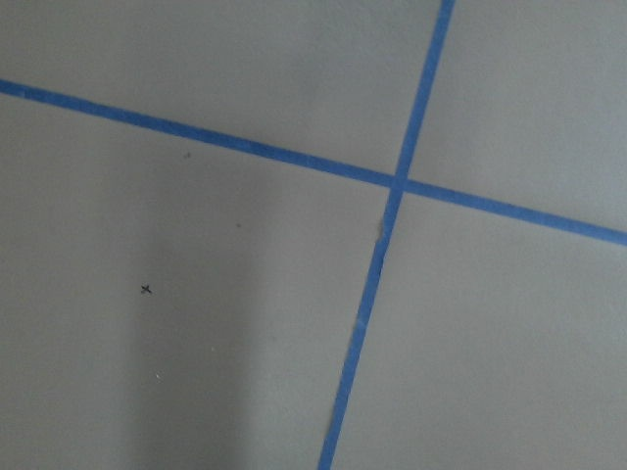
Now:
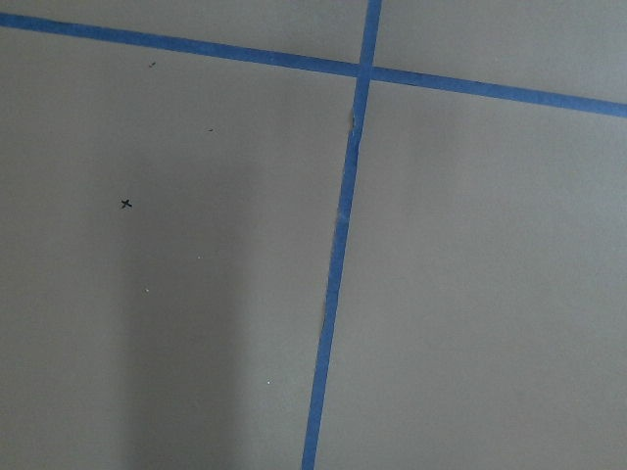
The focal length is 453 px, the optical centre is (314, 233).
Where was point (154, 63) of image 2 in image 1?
[189, 154]
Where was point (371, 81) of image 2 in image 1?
[404, 193]
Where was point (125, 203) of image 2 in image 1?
[145, 288]
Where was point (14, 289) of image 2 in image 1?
[26, 361]
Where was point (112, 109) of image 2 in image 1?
[142, 195]
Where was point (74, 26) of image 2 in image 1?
[114, 110]
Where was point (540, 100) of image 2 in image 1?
[571, 228]
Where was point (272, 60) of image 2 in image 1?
[308, 163]
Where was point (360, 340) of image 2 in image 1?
[364, 446]
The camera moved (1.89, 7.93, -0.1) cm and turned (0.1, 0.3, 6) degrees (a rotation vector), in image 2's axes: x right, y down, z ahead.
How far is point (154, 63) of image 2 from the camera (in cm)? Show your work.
In image 1: (189, 154)
Lens distortion: small
Without the rotation = (189, 154) rotated by (-0.1, -0.3, -6) degrees = (179, 168)
Disparity in y = 168 - 63 = 105 px
Pixels from centre = 168 - 233 = -65 px
Depth = (focal length · move down - pixels from centre · move ahead) / disparity = (453 · 7.93 - (-65) · (-0.1)) / 105 = (3592.29 - 6.5) / 105 = 3585.79 / 105 = 34.2 cm
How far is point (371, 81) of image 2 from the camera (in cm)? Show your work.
In image 1: (404, 193)
Lens distortion: small
Without the rotation = (404, 193) rotated by (-0.1, -0.3, -6) degrees = (397, 185)
Disparity in y = 185 - 81 = 104 px
Pixels from centre = 185 - 233 = -48 px
Depth = (focal length · move down - pixels from centre · move ahead) / disparity = (453 · 7.93 - (-48) · (-0.1)) / 104 = (3592.29 - 4.8) / 104 = 3587.49 / 104 = 34.5 cm
